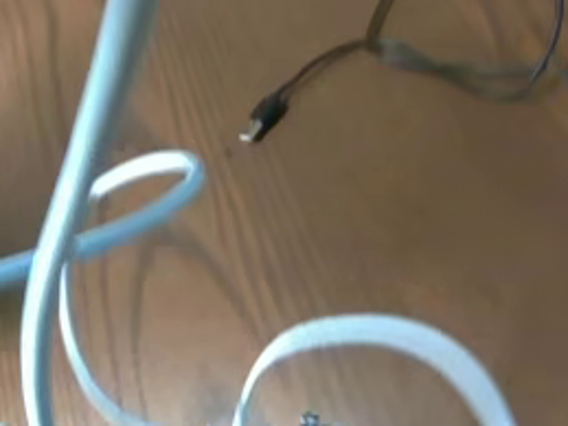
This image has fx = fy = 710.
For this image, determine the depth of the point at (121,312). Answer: About 16.0 in
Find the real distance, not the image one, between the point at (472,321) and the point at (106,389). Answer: About 7.6 in
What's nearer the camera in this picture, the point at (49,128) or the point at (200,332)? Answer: The point at (200,332)
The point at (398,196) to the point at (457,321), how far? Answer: About 2.9 in
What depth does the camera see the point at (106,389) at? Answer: About 15.1 in
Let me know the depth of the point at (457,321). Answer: About 13.8 in
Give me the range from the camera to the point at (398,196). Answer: About 15.4 in
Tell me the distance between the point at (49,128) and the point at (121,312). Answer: About 6.6 in
